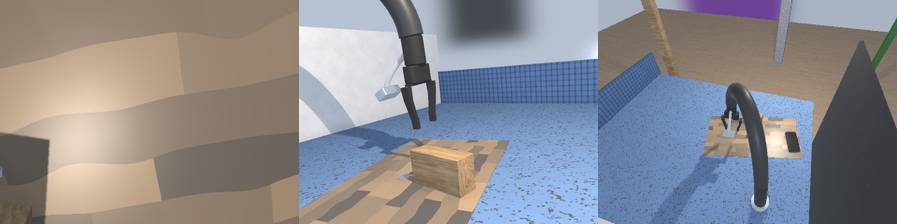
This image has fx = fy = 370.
At what distance from the camera does the spot at pixel (122, 185) appear?
Options: 0.994 m | 0.469 m | 0.104 m | 0.221 m

0.221 m

The spot at pixel (244, 161) and the spot at pixel (248, 64): which one is nearer to the camera?
Options: the spot at pixel (248, 64) | the spot at pixel (244, 161)

the spot at pixel (248, 64)

Estimate the distance from the camera to the spot at pixel (173, 77).
Options: 0.185 m | 0.313 m

0.185 m

